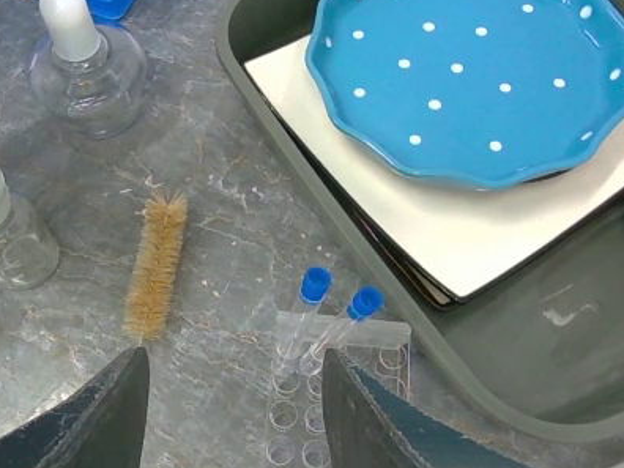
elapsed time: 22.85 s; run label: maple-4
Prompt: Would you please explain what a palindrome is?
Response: A palindrome is a word or phrase that reads the same forwards and backwards, such as "level".

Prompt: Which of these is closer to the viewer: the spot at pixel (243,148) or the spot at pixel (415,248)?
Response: The spot at pixel (415,248)

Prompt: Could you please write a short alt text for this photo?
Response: A gripper's view of a grey marbled surface with lab items beside a tray holding a dotted dish.

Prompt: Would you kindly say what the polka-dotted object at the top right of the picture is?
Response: A blue plate with white dots

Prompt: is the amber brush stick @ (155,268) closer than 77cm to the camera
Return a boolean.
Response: True

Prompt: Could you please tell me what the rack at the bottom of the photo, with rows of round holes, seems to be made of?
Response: Clear plastic

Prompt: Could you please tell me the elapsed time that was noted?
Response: 22.85 s

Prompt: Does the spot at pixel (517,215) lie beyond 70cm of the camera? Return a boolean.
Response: False

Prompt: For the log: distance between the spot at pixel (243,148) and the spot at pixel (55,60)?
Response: 13cm

